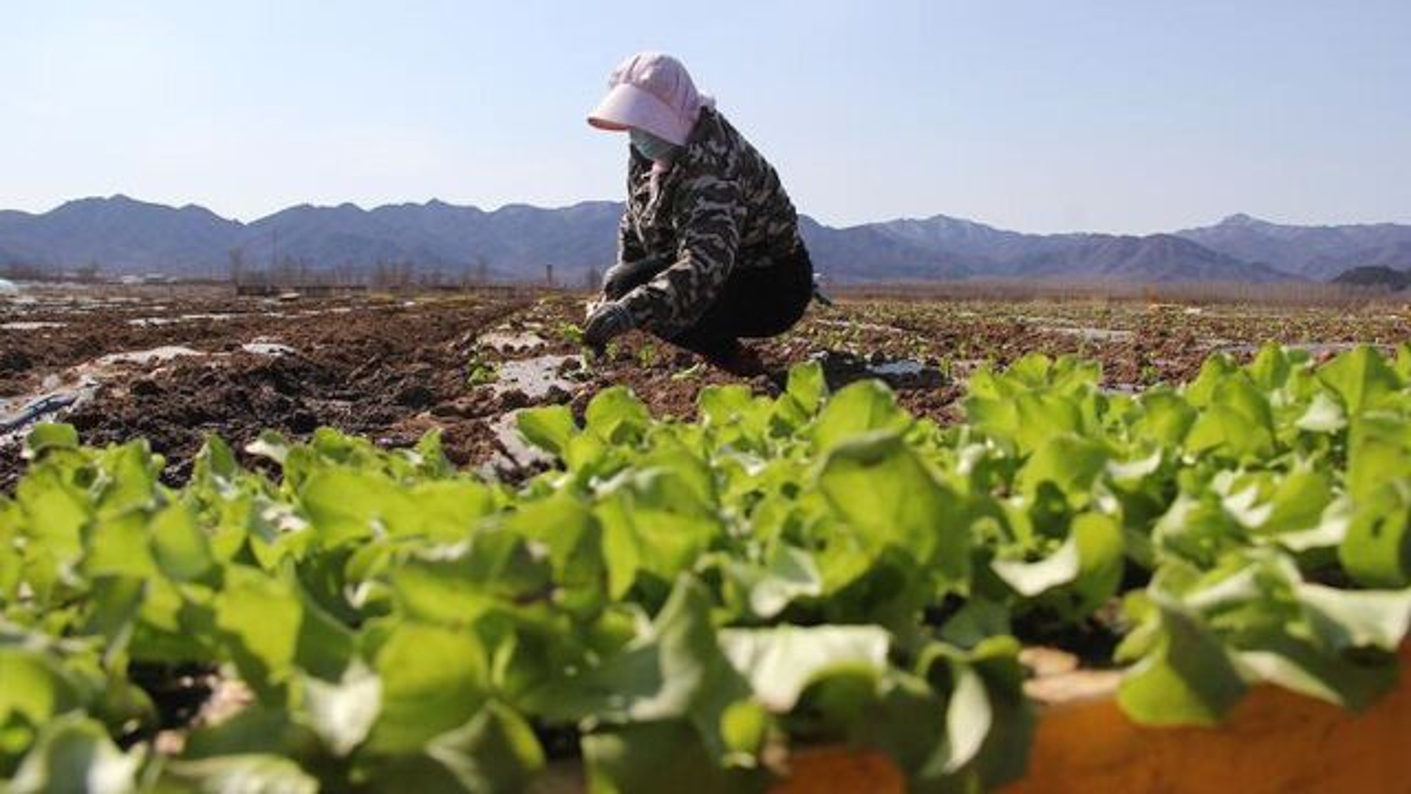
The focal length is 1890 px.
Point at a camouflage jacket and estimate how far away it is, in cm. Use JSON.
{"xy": [702, 223], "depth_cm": 474.4}
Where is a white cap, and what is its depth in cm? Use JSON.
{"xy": [651, 98], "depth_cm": 468.6}
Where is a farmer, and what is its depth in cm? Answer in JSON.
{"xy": [695, 223], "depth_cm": 474.4}
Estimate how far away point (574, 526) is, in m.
2.306
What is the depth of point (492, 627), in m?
2.274
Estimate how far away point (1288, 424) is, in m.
2.746
